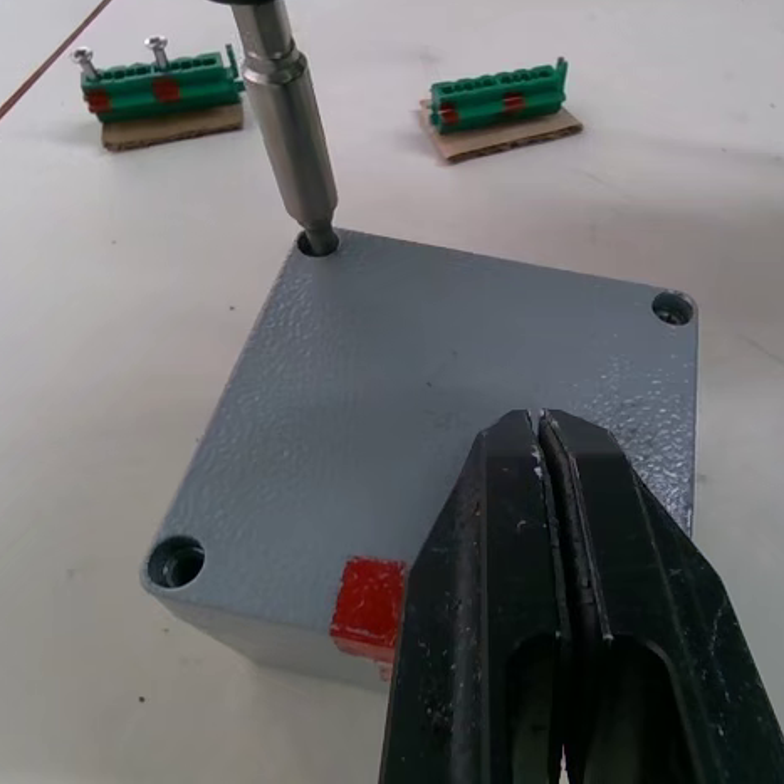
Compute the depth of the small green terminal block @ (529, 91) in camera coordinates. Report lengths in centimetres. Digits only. 22.4
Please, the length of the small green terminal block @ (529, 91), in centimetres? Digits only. 4.8
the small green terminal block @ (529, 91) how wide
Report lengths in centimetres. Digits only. 1.5
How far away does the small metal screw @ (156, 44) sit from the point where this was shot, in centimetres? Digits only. 20.0
